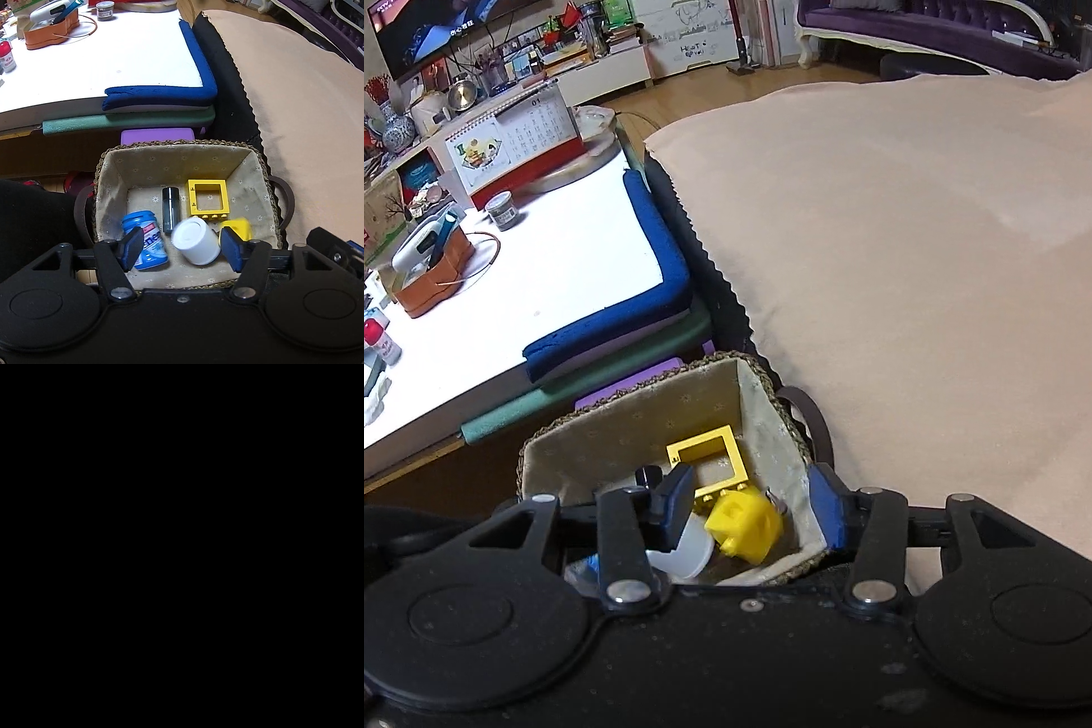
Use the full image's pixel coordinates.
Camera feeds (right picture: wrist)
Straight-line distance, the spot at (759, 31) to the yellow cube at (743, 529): 259 cm.
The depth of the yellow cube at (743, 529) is 27 cm.
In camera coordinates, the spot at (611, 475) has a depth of 39 cm.
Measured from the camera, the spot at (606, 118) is 86 cm away.
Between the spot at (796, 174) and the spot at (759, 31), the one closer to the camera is the spot at (796, 174).
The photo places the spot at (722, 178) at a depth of 45 cm.
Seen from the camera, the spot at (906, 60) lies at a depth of 102 cm.
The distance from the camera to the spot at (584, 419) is 34 cm.
